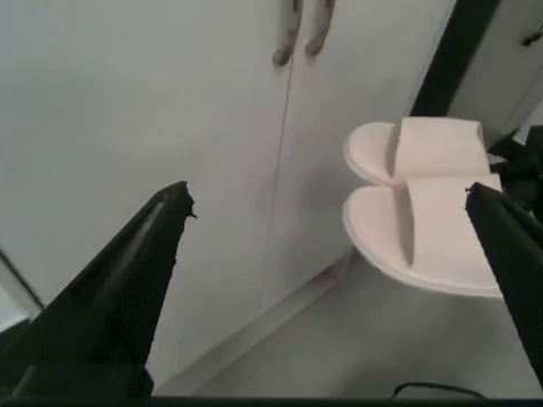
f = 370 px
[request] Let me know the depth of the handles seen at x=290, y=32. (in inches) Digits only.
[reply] 9.5
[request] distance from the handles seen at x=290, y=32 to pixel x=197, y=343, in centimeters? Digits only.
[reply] 27.4
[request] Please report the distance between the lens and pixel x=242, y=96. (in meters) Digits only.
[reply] 0.238
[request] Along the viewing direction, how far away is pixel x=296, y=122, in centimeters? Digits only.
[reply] 29.0
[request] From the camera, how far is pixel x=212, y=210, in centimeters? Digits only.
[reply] 26.7
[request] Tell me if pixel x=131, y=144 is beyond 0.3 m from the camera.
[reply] No.
